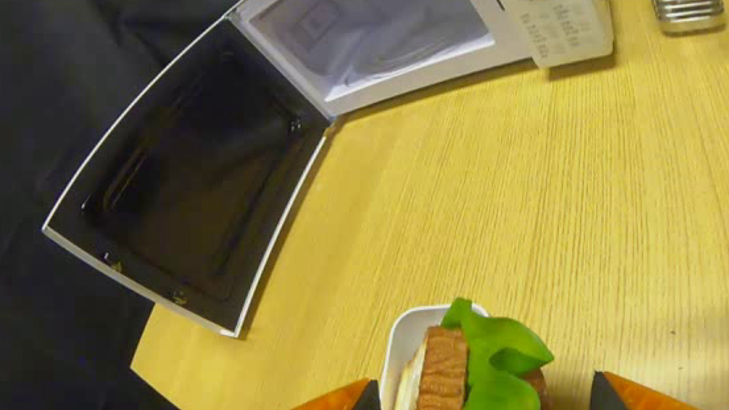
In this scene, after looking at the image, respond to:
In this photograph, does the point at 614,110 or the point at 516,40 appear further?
the point at 516,40

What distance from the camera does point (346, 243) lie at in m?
0.417

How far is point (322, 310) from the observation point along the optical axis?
1.253ft

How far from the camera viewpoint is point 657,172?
24.2 centimetres

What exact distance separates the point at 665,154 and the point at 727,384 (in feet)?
0.622

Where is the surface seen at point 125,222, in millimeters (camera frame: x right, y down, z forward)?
(-236, 17, 364)

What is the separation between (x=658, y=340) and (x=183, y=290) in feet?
1.356

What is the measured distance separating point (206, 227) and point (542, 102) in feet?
1.218

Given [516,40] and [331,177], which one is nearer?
[516,40]

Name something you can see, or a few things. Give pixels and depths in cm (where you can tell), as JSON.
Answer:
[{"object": "small white plate", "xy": [394, 360]}, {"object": "wooden table", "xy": [713, 175], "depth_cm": 20.8}]

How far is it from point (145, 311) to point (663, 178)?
125.9 centimetres

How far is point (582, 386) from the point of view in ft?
0.646

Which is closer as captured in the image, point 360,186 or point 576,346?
point 576,346

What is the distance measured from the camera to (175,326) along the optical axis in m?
0.582

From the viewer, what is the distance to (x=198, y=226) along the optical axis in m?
0.426

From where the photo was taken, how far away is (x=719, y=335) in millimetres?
157

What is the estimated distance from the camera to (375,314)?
33.7 cm

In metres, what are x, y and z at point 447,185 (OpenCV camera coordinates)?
(0.074, -0.020, 0.374)
